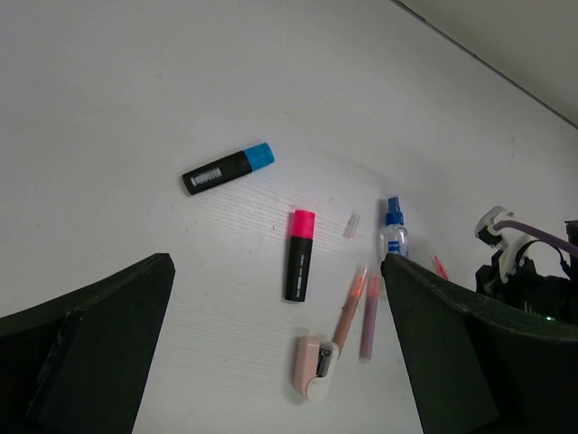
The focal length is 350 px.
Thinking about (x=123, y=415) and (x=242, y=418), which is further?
(x=242, y=418)

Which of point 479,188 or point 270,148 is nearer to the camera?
point 270,148

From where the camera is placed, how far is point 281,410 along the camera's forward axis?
0.381 metres

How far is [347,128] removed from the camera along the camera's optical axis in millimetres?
482

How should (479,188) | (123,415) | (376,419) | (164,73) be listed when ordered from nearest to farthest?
1. (123,415)
2. (164,73)
3. (376,419)
4. (479,188)

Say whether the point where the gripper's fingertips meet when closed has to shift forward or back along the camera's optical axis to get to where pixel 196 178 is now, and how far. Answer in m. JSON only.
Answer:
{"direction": "forward", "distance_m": 0.221}

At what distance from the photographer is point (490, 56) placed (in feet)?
2.112

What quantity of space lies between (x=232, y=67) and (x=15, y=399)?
0.419 metres

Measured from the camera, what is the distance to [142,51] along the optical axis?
380mm

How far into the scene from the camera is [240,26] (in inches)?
17.22

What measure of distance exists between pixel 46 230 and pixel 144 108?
0.506 ft

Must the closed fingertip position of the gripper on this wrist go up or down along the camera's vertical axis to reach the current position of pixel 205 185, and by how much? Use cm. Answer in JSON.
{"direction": "up", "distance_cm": 5.5}

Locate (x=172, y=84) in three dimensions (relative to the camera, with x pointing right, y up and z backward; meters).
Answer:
(-0.131, 0.152, -0.389)

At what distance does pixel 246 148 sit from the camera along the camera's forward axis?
41.3cm

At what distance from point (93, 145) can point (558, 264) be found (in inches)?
29.96

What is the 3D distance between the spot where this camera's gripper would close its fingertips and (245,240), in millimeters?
250

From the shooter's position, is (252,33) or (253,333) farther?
(252,33)

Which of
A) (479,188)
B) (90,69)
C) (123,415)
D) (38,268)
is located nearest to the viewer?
(123,415)

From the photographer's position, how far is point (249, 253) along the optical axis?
15.56 inches

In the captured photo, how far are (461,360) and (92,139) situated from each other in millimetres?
371

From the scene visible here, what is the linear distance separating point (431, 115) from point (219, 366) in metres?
0.478

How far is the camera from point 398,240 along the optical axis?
45.3 centimetres

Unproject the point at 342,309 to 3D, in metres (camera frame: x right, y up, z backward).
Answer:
(0.062, -0.107, -0.432)

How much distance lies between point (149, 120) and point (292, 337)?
283mm

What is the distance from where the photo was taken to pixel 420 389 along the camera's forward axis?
0.111 meters

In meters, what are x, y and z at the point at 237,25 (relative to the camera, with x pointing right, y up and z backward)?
(-0.067, 0.244, -0.436)

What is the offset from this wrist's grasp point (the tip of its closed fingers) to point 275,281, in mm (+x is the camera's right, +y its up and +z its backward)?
(-13, -51, -253)
